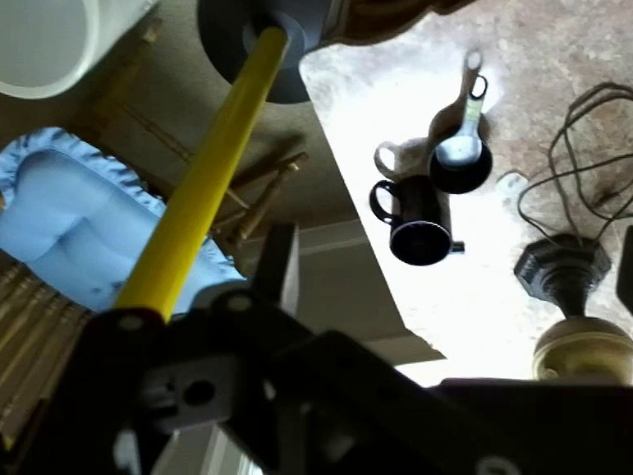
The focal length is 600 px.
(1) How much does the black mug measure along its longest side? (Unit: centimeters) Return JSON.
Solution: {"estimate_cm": 11.7}
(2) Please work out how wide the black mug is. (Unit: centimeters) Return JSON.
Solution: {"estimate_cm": 7.2}
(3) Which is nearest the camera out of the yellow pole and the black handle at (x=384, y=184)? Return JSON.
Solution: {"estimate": "yellow pole"}
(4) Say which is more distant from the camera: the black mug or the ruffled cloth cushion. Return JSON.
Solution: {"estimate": "ruffled cloth cushion"}
